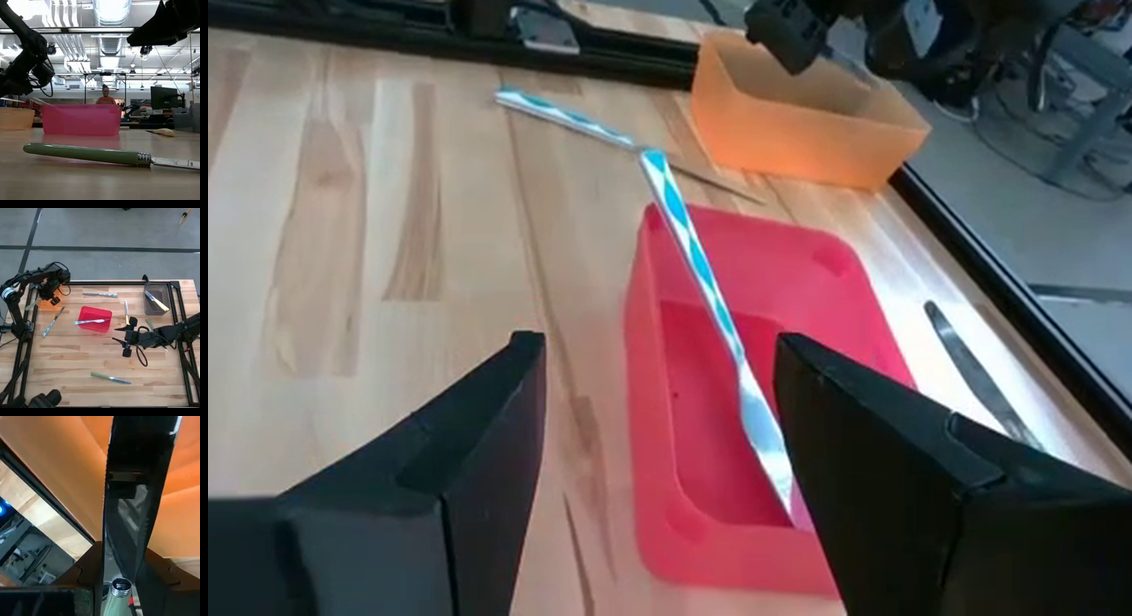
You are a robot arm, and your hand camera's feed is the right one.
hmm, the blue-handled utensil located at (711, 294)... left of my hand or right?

Right.

